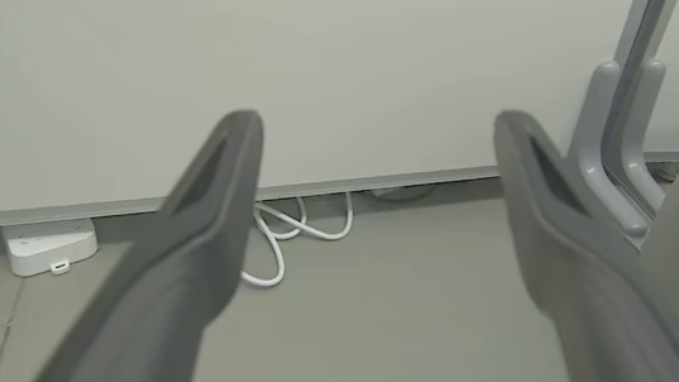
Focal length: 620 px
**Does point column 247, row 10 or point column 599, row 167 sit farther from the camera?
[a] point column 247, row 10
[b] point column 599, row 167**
b

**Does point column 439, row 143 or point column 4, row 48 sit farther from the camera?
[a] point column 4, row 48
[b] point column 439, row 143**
b

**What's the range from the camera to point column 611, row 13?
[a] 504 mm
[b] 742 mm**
b

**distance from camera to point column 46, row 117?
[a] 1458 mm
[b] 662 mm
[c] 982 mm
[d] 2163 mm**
b

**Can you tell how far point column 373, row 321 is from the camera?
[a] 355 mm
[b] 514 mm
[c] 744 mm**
c

